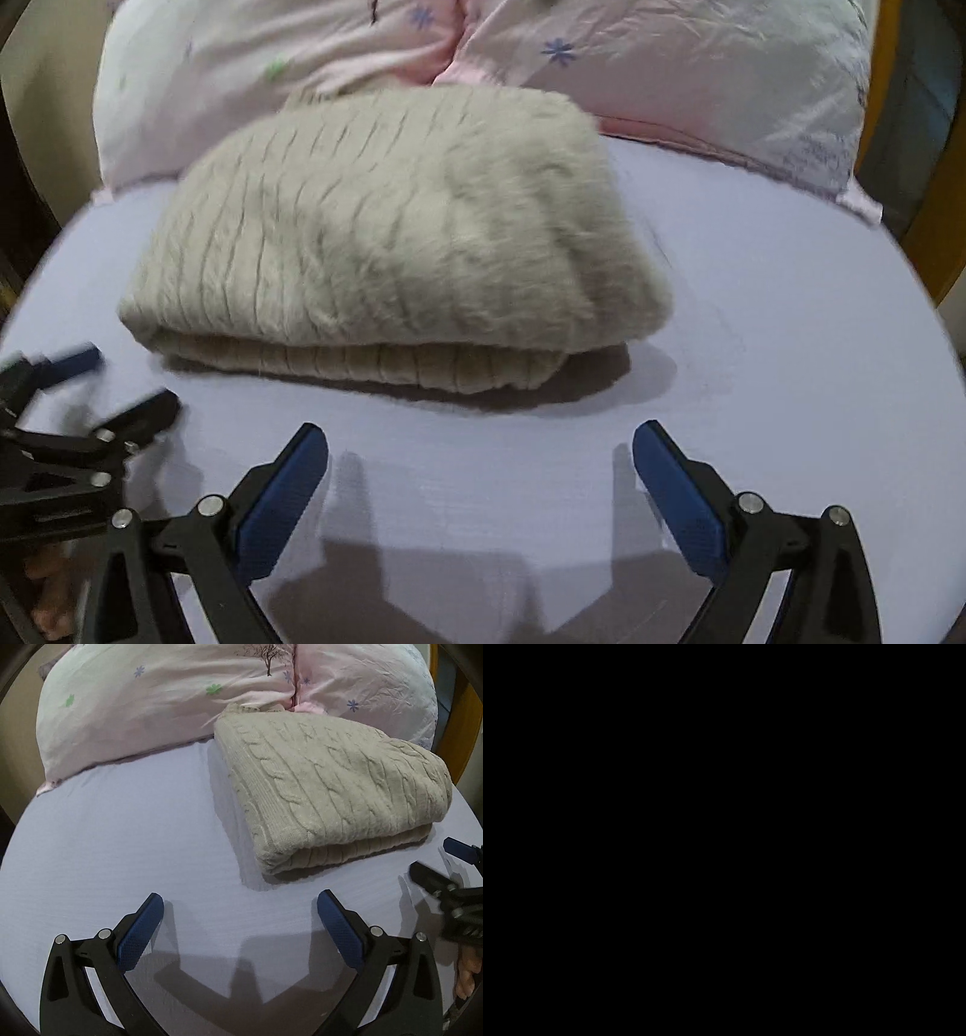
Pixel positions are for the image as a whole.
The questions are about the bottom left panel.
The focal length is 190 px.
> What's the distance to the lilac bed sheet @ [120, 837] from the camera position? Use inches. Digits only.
6.0
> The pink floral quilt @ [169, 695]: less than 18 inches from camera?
yes
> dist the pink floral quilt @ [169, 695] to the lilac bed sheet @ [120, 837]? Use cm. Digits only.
19.7
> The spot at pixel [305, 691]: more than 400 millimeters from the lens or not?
no
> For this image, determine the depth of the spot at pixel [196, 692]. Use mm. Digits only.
188
